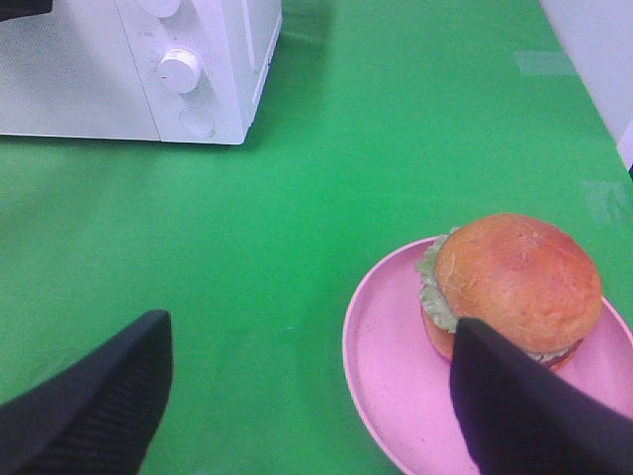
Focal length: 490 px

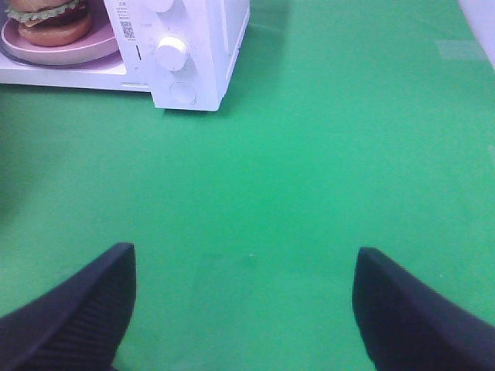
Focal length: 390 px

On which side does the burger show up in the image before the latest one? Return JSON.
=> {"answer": "right"}
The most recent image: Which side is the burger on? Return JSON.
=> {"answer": "left"}
